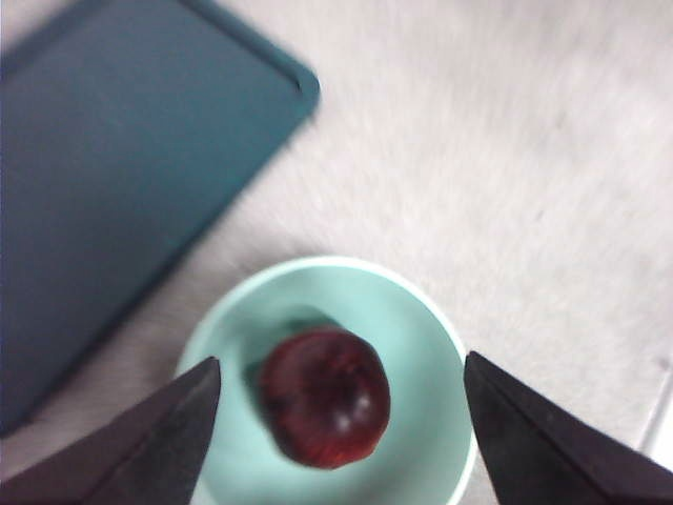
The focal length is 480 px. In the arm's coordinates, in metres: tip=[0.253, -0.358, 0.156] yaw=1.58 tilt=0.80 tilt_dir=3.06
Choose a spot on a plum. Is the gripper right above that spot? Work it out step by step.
Plum: at (324, 398)
Spot straight below the gripper: (332, 405)
Offset right in the image ~ -0.003 m
Offset up in the image ~ 0.003 m
Image right, in the arm's axes = (cos(yaw), sin(yaw)) = (cos(1.58), sin(1.58)) = (-0.009, 1.000)
Image up, in the arm's axes = (-sin(yaw), cos(yaw)) = (-1.000, -0.009)
Move = offset right * image right + offset up * image up = -0.003 * (-0.009, 1.000) + 0.003 * (-1.000, -0.009) = (-0.003, -0.003) m
Target = tip + move = (0.253, -0.358) + (-0.003, -0.003) = (0.250, -0.361) m
Distance to move = sqrt((-0.003)**2 + (-0.003)**2) = 0.004 m
Lined up (within 0.02 m)? 0.004 < 0.02, so yes
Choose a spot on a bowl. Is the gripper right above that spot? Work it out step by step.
Bowl: at (426, 348)
Spot straight below the gripper: (332, 405)
Offset right in the image ~ 0.046 m
Offset up in the image ~ 0.030 m
Image right, in the arm's axes = (cos(yaw), sin(yaw)) = (cos(1.58), sin(1.58)) = (-0.009, 1.000)
Image up, in the arm's axes = (-sin(yaw), cos(yaw)) = (-1.000, -0.009)
Move = offset right * image right + offset up * image up = 0.046 * (-0.009, 1.000) + 0.030 * (-1.000, -0.009) = (-0.030, 0.046) m
Target = tip + move = (0.253, -0.358) + (-0.030, 0.046) = (0.223, -0.312) m
Distance to move = sqrt((-0.030)**2 + 0.046**2) = 0.055 m
Lined up (within 0.02 m)? 0.055 >= 0.02, so no
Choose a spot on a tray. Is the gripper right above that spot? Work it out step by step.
Tray: at (115, 169)
Spot straight below the gripper: (332, 405)
Offset right in the image ~ -0.119 m
Offset up in the image ~ 0.132 m
Image right, in the arm's axes = (cos(yaw), sin(yaw)) = (cos(1.58), sin(1.58)) = (-0.009, 1.000)
Image up, in the arm's axes = (-sin(yaw), cos(yaw)) = (-1.000, -0.009)
Move = offset right * image right + offset up * image up = -0.119 * (-0.009, 1.000) + 0.132 * (-1.000, -0.009) = (-0.131, -0.120) m
Target = tip + move = (0.253, -0.358) + (-0.131, -0.120) = (0.122, -0.478) m
Distance to move = sqrt((-0.131)**2 + (-0.120)**2) = 0.178 m
Lined up (within 0.02 m)? 0.178 >= 0.02, so no
